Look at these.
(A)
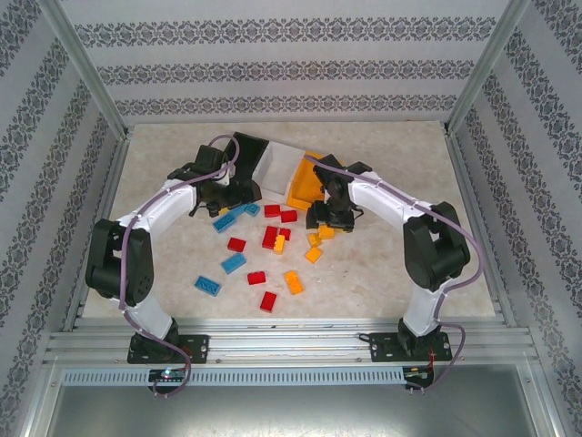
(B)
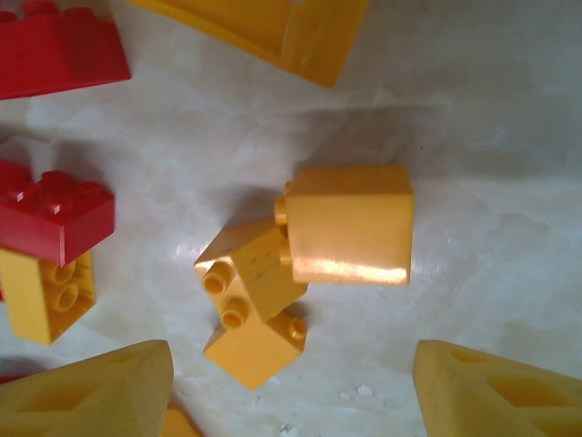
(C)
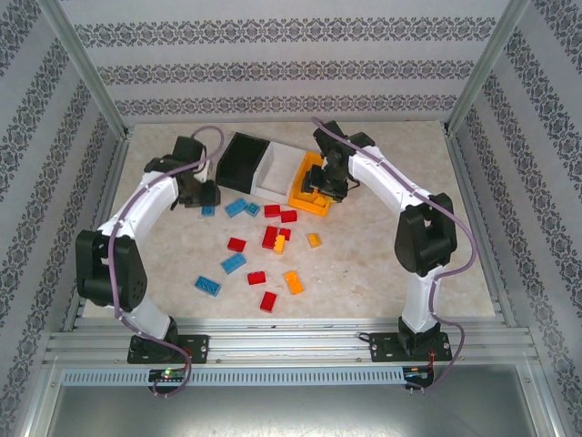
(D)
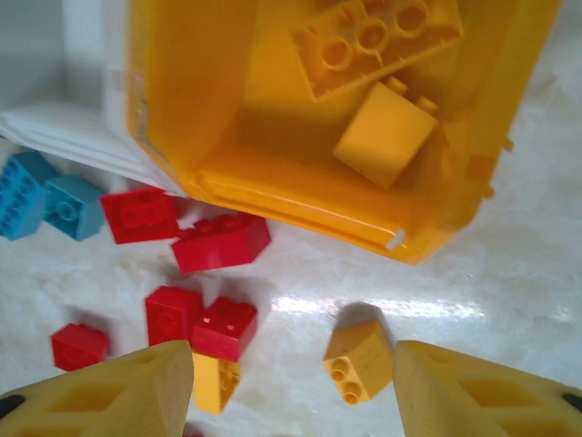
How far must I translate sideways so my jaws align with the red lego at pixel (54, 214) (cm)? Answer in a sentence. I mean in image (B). To line the gripper up with the red lego at pixel (54, 214), it needs to move 9.0 cm to the left.
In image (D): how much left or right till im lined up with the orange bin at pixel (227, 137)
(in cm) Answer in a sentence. The side offset from the fingertips to the orange bin at pixel (227, 137) works out to 3.3 cm to the left.
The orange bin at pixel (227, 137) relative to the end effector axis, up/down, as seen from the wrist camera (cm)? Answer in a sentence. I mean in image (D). Relative to where the jaws point in the wrist view, the orange bin at pixel (227, 137) is 3.1 cm up.
